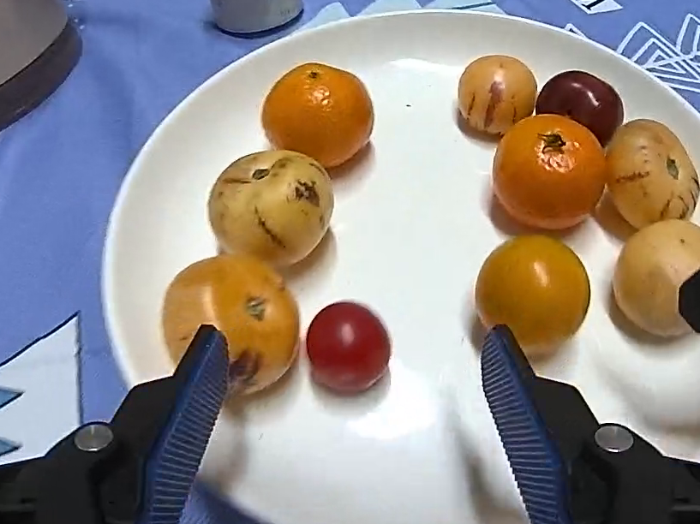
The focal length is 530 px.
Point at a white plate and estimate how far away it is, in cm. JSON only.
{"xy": [394, 473], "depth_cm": 14.5}
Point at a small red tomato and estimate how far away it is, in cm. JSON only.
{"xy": [346, 338], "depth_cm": 15.3}
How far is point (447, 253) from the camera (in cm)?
20.3
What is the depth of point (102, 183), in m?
0.256
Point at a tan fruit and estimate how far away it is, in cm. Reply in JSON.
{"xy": [270, 203], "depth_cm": 17.4}
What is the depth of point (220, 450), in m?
0.135
